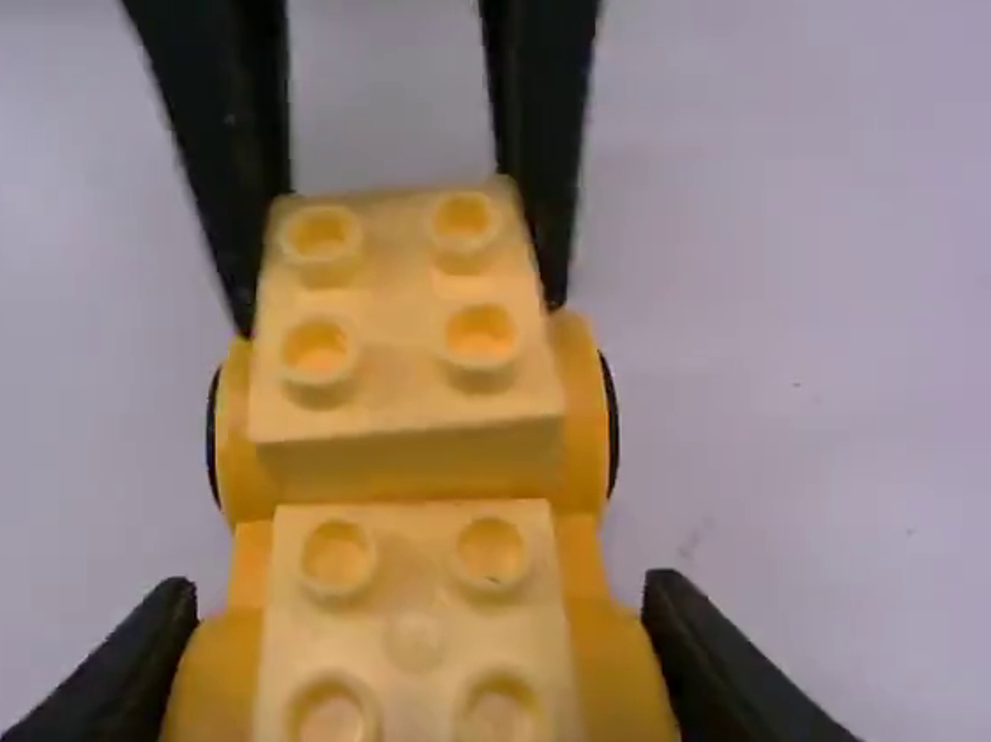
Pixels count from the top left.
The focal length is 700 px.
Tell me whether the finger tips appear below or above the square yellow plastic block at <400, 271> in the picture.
In the picture, the finger tips are below the square yellow plastic block at <400, 271>.

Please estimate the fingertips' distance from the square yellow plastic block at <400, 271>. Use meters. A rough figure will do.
That's about 0.05 meters.

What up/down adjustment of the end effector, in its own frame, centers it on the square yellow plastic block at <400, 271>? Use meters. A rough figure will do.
Go 0.05 meters up.

